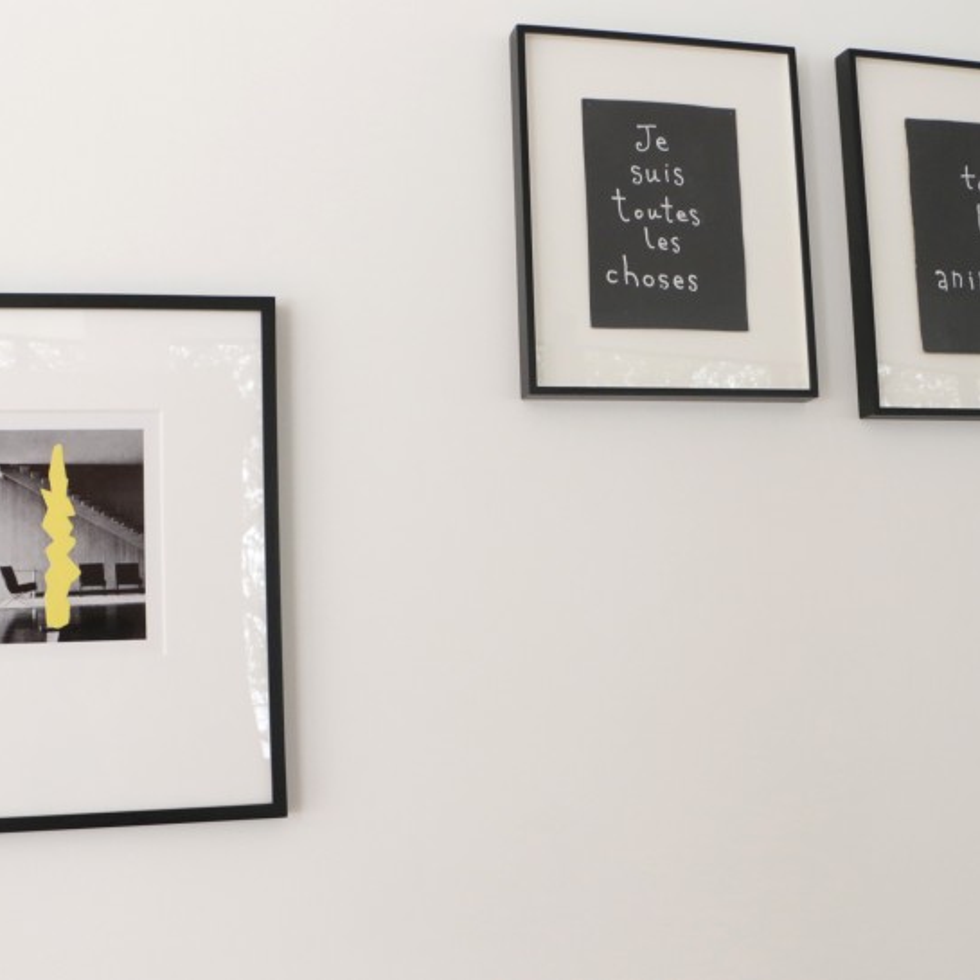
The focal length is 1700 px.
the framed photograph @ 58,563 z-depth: 1.52 m.
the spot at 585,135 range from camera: 1.66 m.
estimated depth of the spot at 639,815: 1.65 m.
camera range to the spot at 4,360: 1.52 m.
